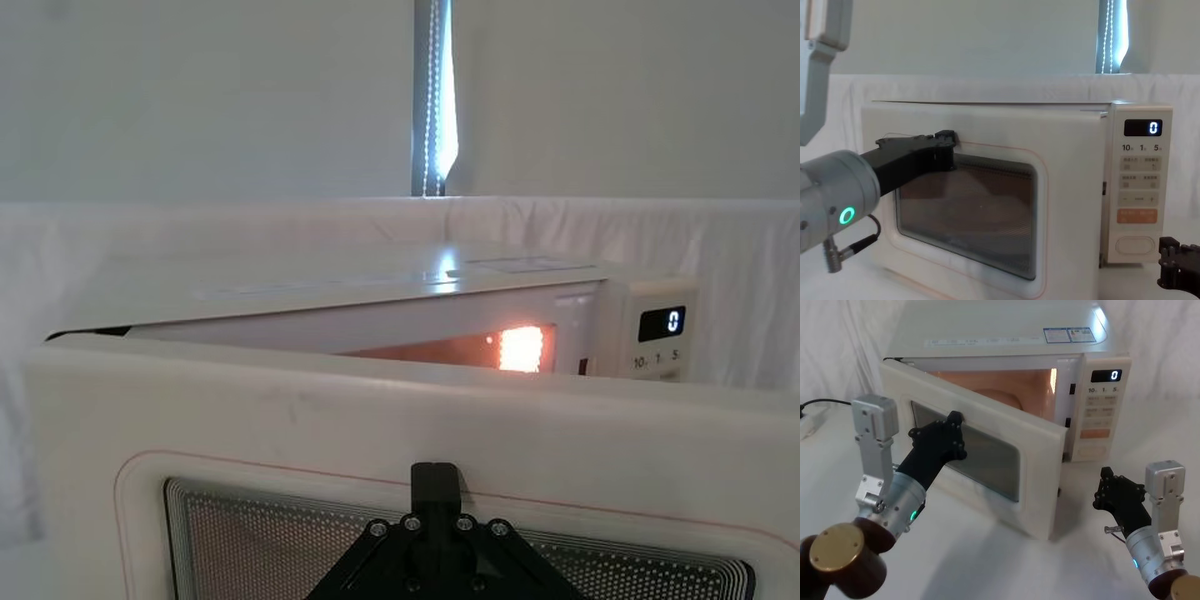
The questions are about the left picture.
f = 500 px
Prompt: The point at <343, 485> or the point at <341, 44>: which one is farther away from the camera?
A: the point at <341, 44> B: the point at <343, 485>
Response: A: the point at <341, 44>

Prompt: I'm wondering how far the point at <592, 75> is from the point at <343, 485>.
A: 362 cm B: 97 cm C: 151 cm D: 234 cm
Response: B: 97 cm

Prompt: Which is farther out, the point at <335, 108> or the point at <592, 75>?
A: the point at <335, 108> B: the point at <592, 75>
Response: B: the point at <592, 75>

Prompt: i need the depth for the point at <332, 235>
A: 119 cm B: 241 cm C: 59 cm D: 29 cm
Response: C: 59 cm

Prompt: distance from camera to the point at <252, 21>?
A: 43 cm B: 70 cm
Response: B: 70 cm

